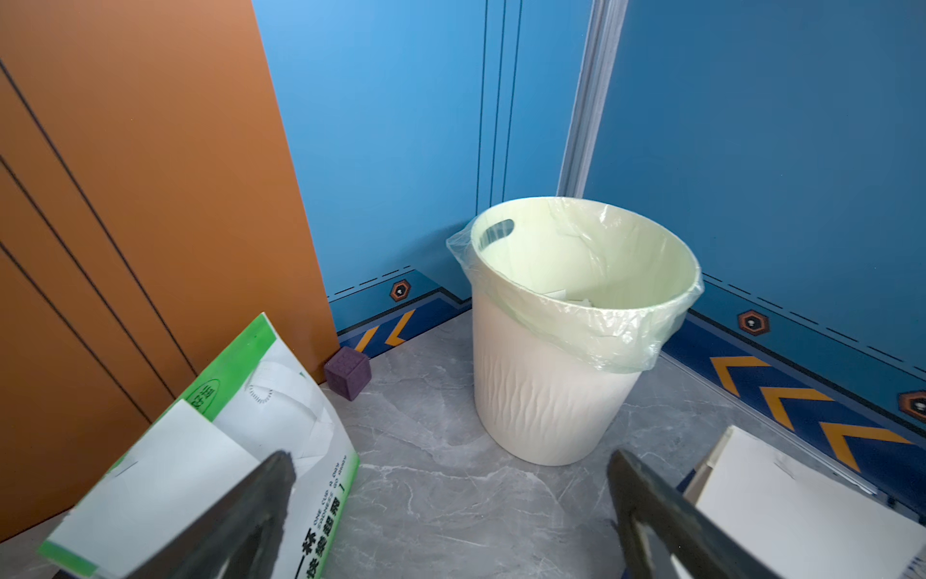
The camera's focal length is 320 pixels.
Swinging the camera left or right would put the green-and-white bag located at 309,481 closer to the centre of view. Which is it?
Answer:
left
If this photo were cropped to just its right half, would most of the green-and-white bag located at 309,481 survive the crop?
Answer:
no
